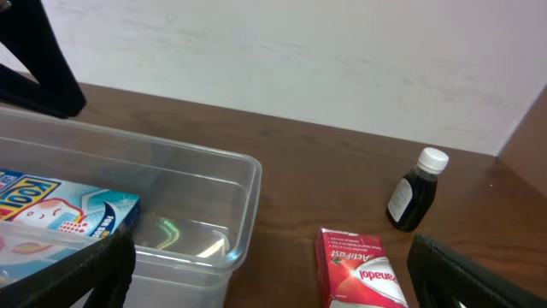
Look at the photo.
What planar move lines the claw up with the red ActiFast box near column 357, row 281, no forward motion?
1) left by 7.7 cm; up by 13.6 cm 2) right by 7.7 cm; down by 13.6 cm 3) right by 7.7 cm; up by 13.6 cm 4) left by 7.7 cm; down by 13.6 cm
2) right by 7.7 cm; down by 13.6 cm

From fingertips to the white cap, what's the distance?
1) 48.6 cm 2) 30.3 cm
2) 30.3 cm

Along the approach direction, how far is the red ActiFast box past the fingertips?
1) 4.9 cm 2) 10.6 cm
2) 10.6 cm

